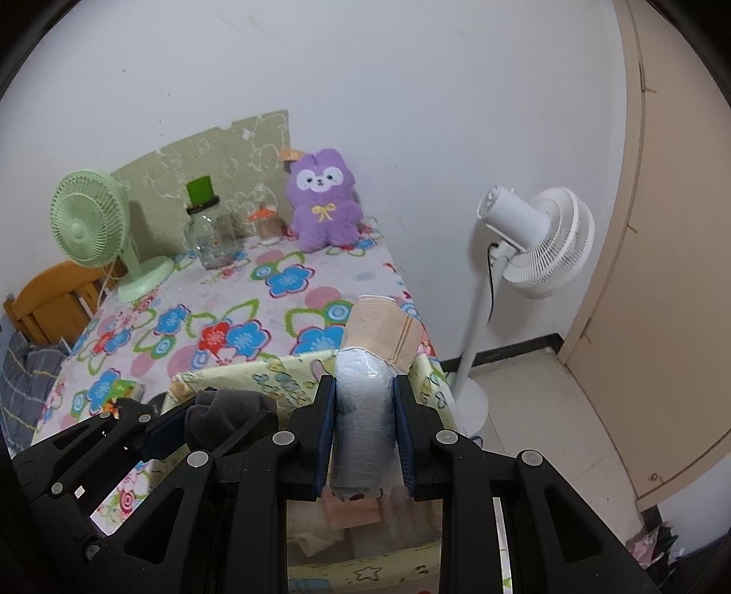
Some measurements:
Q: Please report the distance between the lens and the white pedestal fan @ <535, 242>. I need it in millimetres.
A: 529 millimetres.
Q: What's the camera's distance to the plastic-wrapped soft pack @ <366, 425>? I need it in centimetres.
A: 10.2 centimetres.
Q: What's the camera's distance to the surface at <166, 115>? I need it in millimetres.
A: 394 millimetres.
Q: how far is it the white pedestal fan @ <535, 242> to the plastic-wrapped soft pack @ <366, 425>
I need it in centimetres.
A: 60.6 centimetres.
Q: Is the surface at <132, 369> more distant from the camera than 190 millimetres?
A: Yes.
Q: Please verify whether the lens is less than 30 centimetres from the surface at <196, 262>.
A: No.
